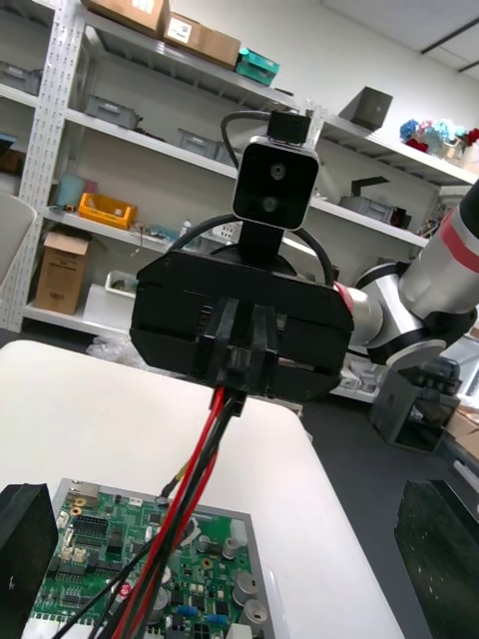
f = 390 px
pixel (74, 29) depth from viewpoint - 223 centimeters
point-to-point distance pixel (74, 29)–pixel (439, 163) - 245 centimeters
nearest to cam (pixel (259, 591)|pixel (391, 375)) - pixel (259, 591)
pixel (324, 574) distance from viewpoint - 56 centimeters
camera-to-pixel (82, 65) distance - 242 centimeters
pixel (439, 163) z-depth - 267 centimeters
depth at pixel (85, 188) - 266 centimeters
